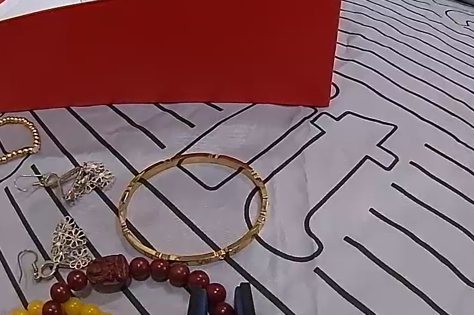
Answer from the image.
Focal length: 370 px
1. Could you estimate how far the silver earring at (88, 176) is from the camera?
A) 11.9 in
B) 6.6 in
B
